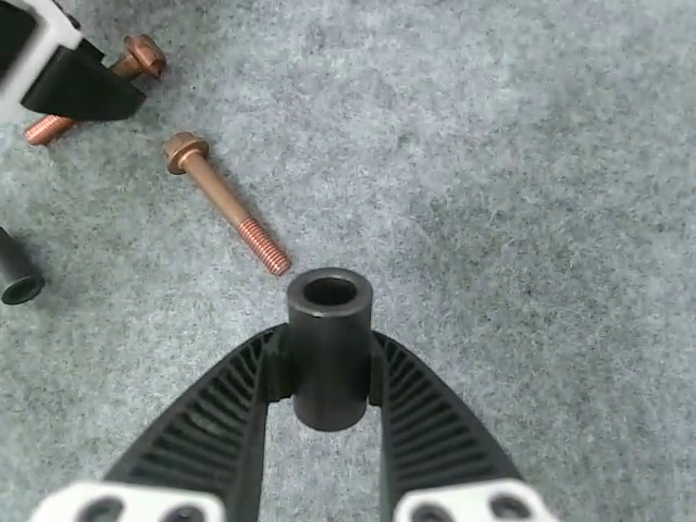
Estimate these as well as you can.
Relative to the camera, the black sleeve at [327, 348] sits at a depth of 11 centimetres.
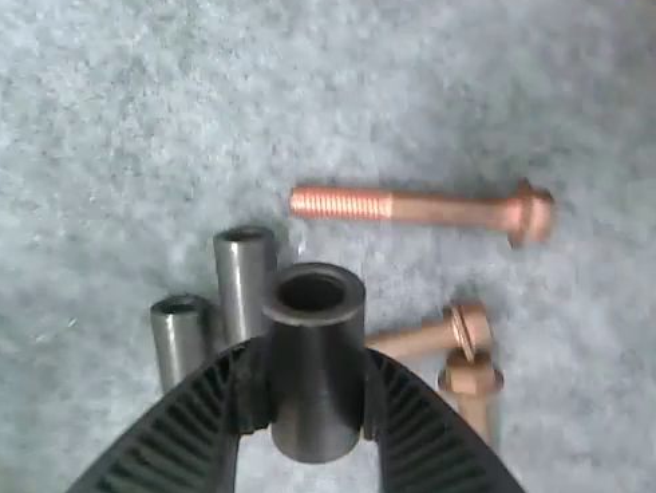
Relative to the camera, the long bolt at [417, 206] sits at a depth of 17 centimetres.
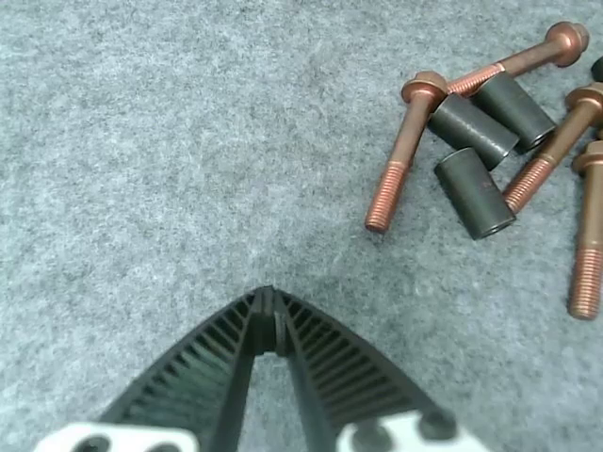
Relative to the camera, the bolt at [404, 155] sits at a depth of 18 centimetres.
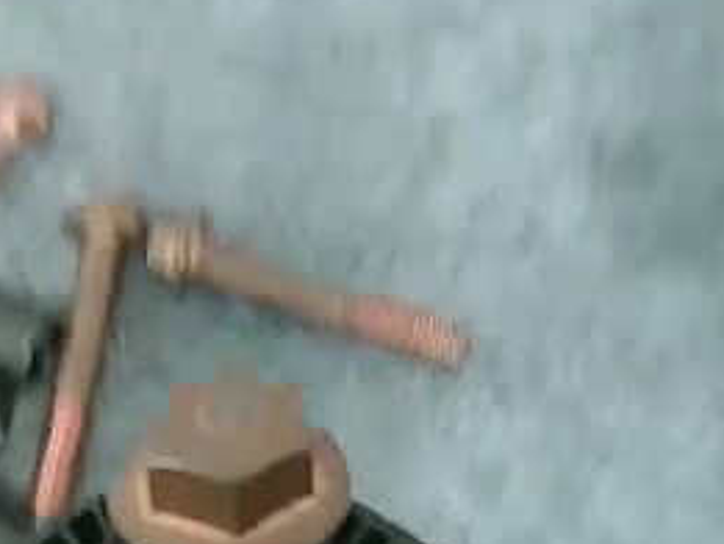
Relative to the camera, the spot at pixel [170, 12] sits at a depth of 32 centimetres.
